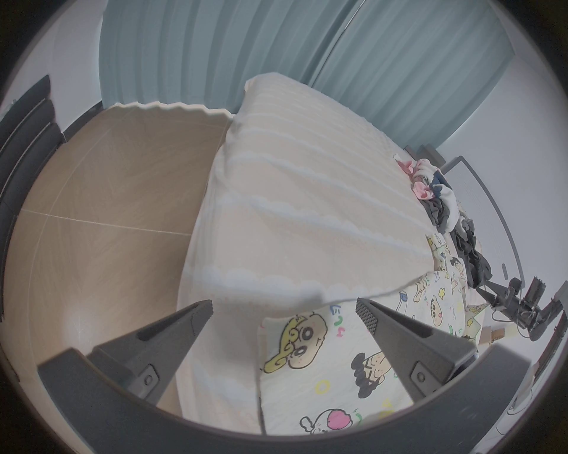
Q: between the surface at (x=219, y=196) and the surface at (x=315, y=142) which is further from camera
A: surface at (x=315, y=142)
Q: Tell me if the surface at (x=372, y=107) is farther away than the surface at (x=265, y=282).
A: Yep
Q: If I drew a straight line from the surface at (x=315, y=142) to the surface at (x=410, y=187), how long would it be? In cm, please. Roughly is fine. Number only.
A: 41
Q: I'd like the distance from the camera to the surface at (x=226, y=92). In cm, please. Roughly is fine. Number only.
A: 86
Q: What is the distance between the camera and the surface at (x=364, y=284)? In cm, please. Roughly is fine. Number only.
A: 14
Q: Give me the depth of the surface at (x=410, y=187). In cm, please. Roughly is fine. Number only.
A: 42
